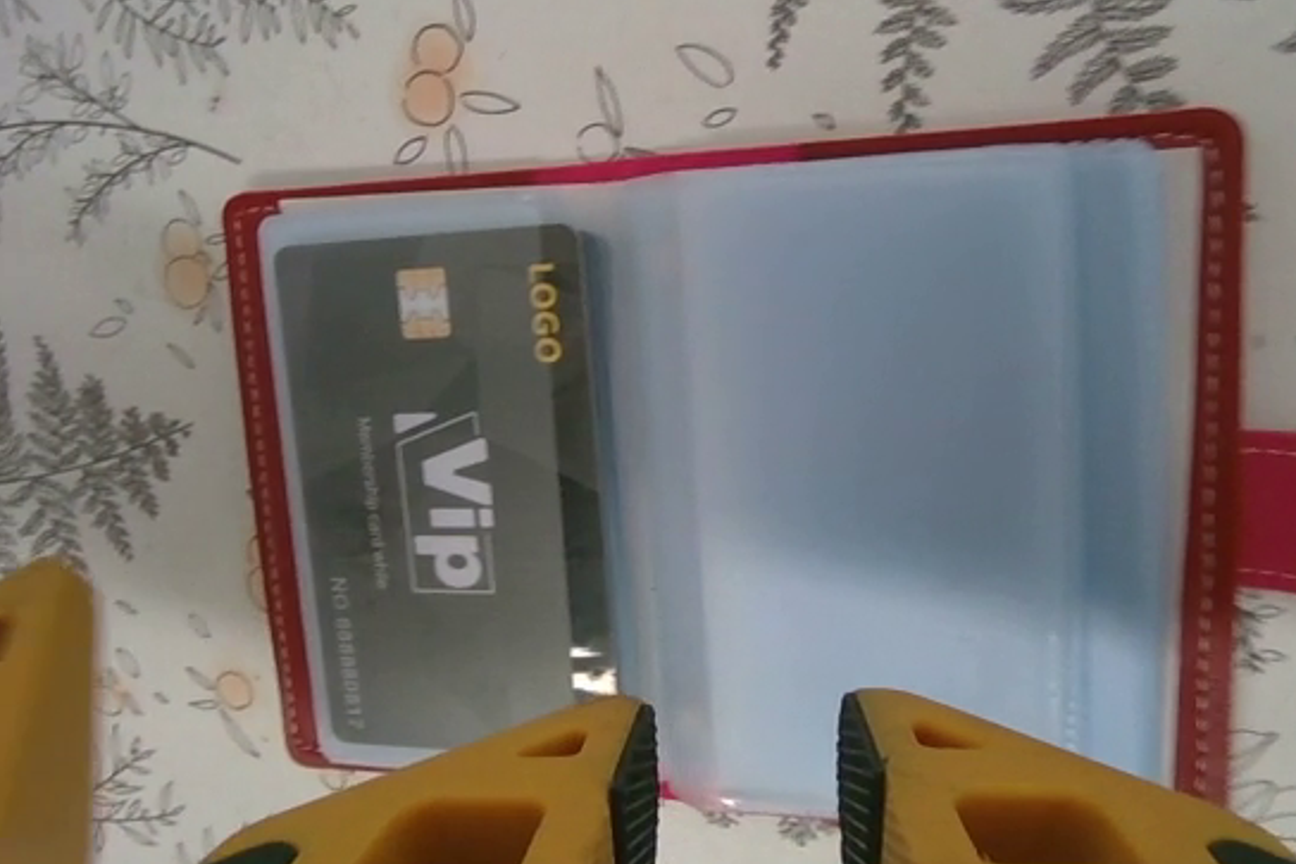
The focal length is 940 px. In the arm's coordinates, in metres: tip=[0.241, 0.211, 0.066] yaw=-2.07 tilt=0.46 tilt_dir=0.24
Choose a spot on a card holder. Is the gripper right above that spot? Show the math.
Card holder: at (742, 160)
Where the gripper would land: (848, 596)
Gap right in the picture ≈ -0.018 m
Gap up in the picture ≈ 0.063 m
Picture right, in the arm's axes = (cos(yaw), sin(yaw)) = (cos(-2.07), sin(-2.07)) = (-0.479, -0.878)
Picture up, in the arm's axes = (-sin(yaw), cos(yaw)) = (0.878, -0.479)
Move = gap right * picture right + gap up * picture up = -0.018 * (-0.479, -0.878) + 0.063 * (0.878, -0.479) = (0.064, -0.014) m
Goal = tip + move = (0.241, 0.211) + (0.064, -0.014) = (0.305, 0.197) m
Distance to move = sqrt(0.064^2 + (-0.014)^2) = 0.066 m
Lined up (within 0.02 m)? 0.066 >= 0.02, so no
